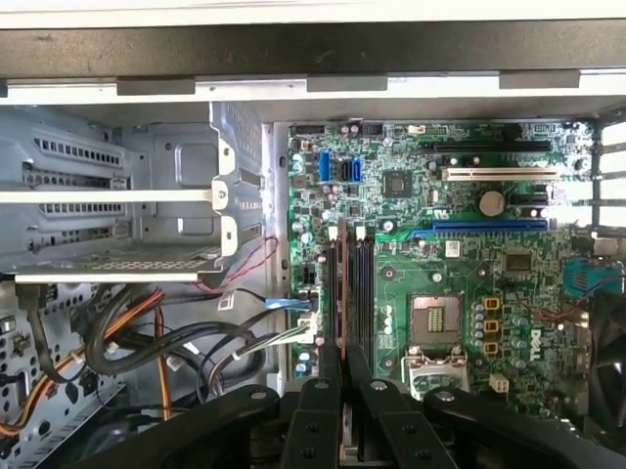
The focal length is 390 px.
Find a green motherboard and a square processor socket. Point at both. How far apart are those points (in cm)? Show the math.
Green motherboard: pixel (451, 222), depth ≈ 30.9 cm
Square processor socket: pixel (435, 315), depth ≈ 31.7 cm
Difference across the image ≈ 7.7 cm
Depth difference = 31.7 - 30.9 = 0.8 cm
Distance = √(difference across the image² + depth difference²) = √(7.7² + 0.8²) = 7.7 cm
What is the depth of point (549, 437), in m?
0.084
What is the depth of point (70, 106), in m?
0.236
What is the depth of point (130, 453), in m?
0.078
